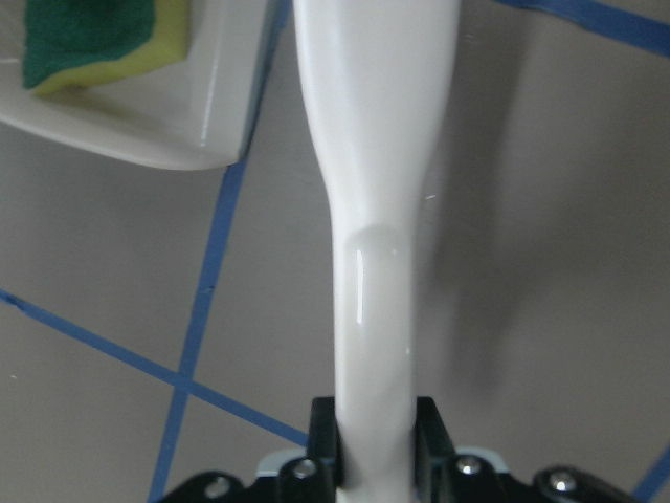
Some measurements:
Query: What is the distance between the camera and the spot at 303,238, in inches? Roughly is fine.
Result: 9
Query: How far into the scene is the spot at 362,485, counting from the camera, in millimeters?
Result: 134
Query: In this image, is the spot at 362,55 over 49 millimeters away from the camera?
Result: Yes.
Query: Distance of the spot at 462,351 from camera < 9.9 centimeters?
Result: No.
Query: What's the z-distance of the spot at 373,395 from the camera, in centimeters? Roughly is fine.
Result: 13
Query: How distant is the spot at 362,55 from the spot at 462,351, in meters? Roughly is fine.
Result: 0.16
